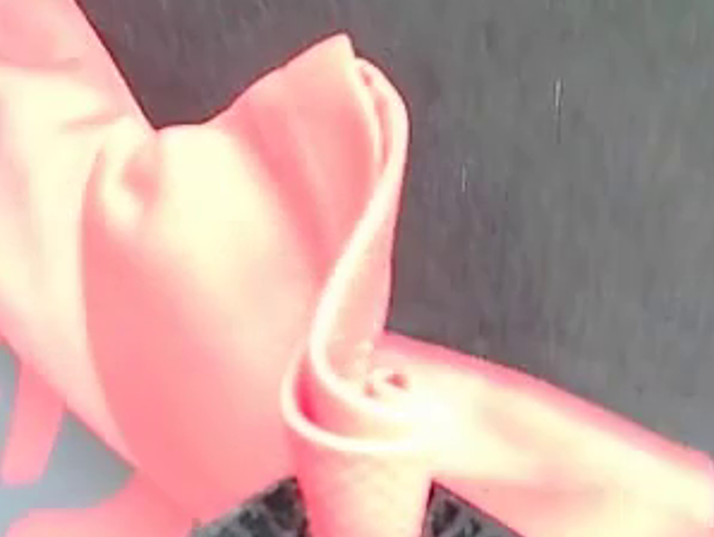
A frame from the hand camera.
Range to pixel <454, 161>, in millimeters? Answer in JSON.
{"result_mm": 257}
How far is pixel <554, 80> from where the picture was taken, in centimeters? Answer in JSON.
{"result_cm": 25.6}
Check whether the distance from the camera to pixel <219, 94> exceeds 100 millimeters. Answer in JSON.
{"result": true}
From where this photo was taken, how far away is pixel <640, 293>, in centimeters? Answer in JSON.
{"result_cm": 26.0}
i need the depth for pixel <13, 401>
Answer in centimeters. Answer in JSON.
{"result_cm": 22.8}
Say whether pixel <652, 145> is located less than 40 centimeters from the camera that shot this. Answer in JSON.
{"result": true}
